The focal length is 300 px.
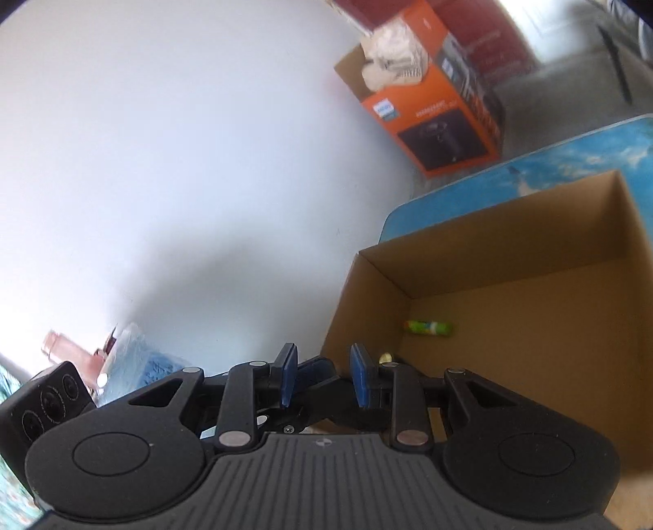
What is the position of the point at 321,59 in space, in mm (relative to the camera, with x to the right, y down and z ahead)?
(-13, -1036, 1177)

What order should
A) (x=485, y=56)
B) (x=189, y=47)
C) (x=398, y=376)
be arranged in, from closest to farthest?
(x=398, y=376) < (x=189, y=47) < (x=485, y=56)

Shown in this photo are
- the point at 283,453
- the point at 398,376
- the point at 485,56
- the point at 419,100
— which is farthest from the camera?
the point at 485,56

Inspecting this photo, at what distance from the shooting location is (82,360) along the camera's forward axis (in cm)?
45.5

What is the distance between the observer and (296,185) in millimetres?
1039

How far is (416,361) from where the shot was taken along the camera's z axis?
1.121ft

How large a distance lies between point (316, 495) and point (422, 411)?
3.9 centimetres

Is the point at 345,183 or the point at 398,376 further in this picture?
the point at 345,183

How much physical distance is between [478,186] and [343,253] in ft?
2.40

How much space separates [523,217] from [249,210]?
828 mm

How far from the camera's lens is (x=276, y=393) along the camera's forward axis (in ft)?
0.32

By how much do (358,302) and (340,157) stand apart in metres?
0.98

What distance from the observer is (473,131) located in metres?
1.01

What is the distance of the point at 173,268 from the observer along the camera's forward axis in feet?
2.53

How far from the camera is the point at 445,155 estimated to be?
120.5 centimetres

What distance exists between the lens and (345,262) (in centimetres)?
113.8

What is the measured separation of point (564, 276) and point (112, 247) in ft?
3.03

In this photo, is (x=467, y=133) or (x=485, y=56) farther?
(x=485, y=56)

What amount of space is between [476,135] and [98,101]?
1372mm

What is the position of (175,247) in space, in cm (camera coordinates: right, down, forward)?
(-41.4, -8.4, 77.8)

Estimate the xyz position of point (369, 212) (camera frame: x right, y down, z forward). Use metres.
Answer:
(0.187, -0.272, 1.233)

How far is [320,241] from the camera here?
1.08 m
